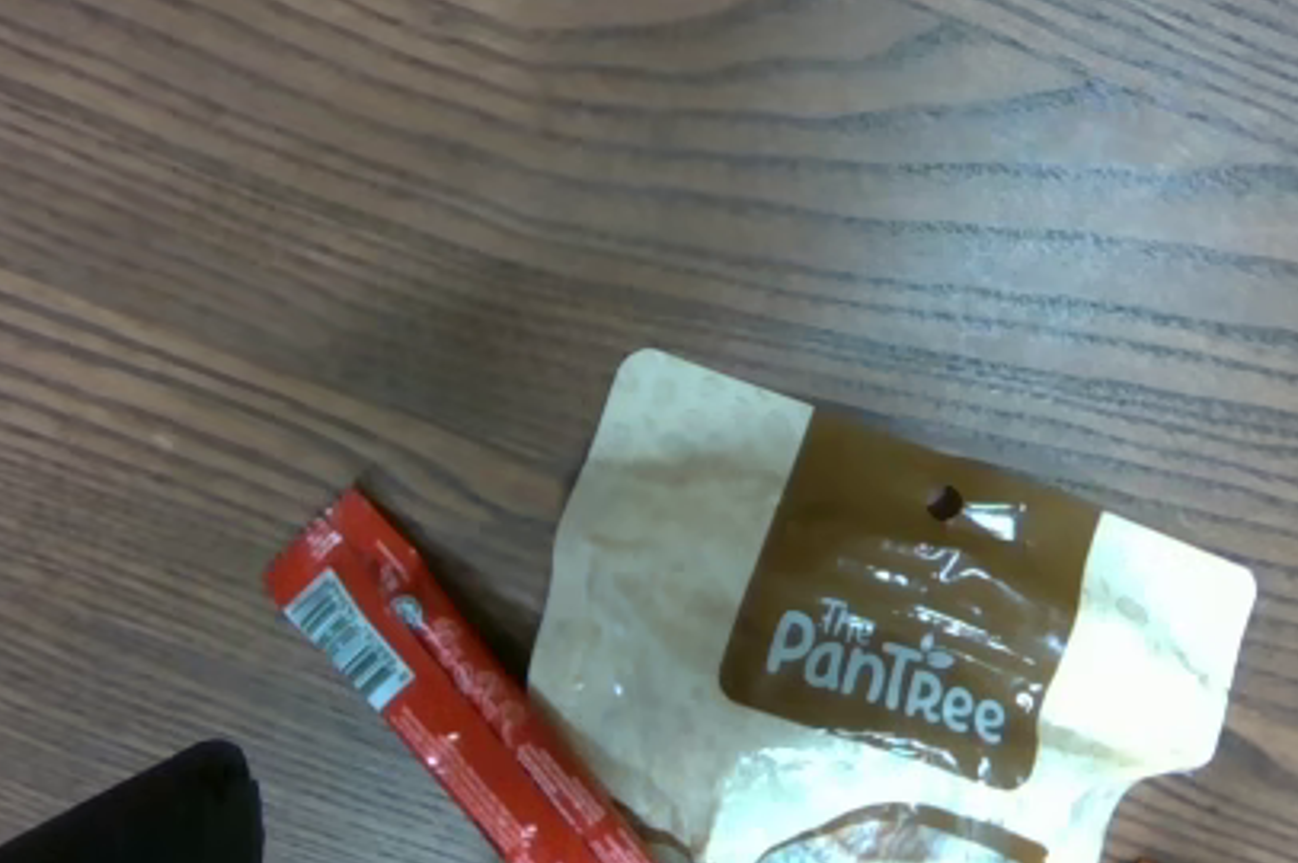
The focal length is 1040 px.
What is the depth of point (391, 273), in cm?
22.9
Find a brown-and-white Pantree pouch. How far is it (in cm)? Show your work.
Pixel: (874, 660)
Endpoints: (547, 614), (1113, 807)
Span in the image = √((1113 − 547)² + (807 − 614)²) = 598 px
Actual span ≈ 13.6 cm
Distance = focal length × actual span ÷ span in the image = 1040 × 13.6 ÷ 598 = 23.7 cm
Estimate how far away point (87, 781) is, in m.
0.248
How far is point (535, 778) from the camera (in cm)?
22.6
